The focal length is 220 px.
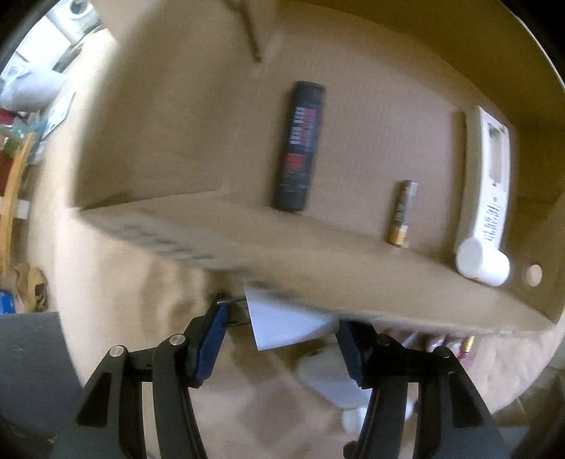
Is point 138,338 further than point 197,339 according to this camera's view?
Yes

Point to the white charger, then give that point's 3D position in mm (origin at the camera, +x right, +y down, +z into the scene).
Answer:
(286, 324), at (3, 38, 93)

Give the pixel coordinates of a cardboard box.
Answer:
[247, 243]

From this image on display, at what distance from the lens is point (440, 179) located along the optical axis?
0.113 m

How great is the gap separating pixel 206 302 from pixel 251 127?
0.100m

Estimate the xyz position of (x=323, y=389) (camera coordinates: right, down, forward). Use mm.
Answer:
(26, 91, 108)

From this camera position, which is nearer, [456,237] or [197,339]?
[197,339]

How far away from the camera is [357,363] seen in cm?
6.9

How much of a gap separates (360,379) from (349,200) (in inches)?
3.59

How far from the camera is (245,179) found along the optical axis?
11.5 centimetres

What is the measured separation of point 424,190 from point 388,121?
49 millimetres

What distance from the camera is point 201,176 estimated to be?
0.358ft

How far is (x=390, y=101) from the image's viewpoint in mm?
105

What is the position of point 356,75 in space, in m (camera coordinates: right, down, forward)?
(0.048, -0.105, 0.102)

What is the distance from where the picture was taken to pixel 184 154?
0.350ft

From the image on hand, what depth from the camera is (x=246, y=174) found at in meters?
0.115

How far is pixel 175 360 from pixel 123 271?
0.079 m

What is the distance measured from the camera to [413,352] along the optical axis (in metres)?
0.068

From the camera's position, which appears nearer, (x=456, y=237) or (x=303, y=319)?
(x=303, y=319)
